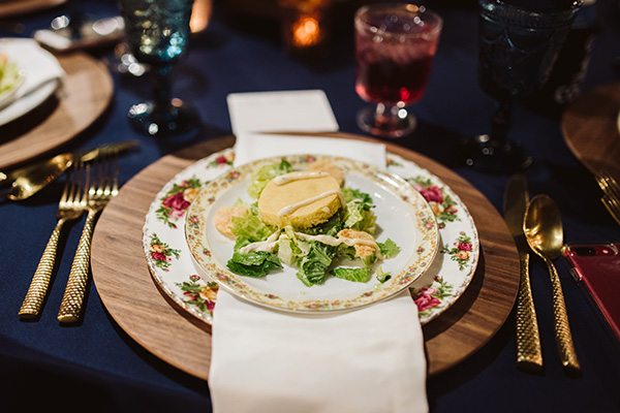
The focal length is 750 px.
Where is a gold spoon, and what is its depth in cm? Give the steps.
Location: (548, 251)
Edge pixels: (537, 195), (570, 371)
Size in the image = √((570 - 537)² + (371 - 195)²) = 179 px
Real size ≈ 14.8 cm
Distance from the camera = focal length · real size / size in the image = 750 · 14.8 / 179 = 62.0 cm
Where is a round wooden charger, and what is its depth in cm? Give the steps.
Location: (193, 332)
Edge pixels: (91, 264), (516, 283)
Size in the image = √((516 - 91)² + (283 - 264)²) = 425 px
Real size ≈ 31.0 cm
Distance from the camera = focal length · real size / size in the image = 750 · 31.0 / 425 = 54.7 cm
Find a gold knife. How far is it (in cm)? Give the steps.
Location: (524, 295)
Edge pixels: (514, 176), (530, 370)
Size in the image = √((530 - 514)² + (370 - 176)²) = 195 px
Real size ≈ 14.4 cm
Distance from the camera = focal length · real size / size in the image = 750 · 14.4 / 195 = 55.4 cm
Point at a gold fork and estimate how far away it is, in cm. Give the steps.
Location: (83, 254)
Edge pixels: (66, 320), (112, 155)
Size in the image = √((112 - 66)² + (320 - 155)²) = 171 px
Real size ≈ 14.2 cm
Distance from the camera = focal length · real size / size in the image = 750 · 14.2 / 171 = 62.3 cm
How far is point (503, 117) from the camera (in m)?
0.74
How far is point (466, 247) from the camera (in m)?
0.58
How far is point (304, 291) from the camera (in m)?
0.54
